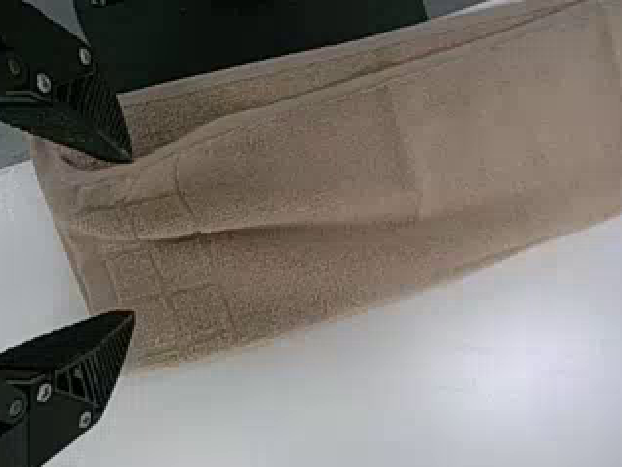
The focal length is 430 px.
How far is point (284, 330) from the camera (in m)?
0.268
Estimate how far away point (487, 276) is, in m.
0.311
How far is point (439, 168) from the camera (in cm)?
28.6
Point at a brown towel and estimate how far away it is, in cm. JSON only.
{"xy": [355, 168], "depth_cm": 27.0}
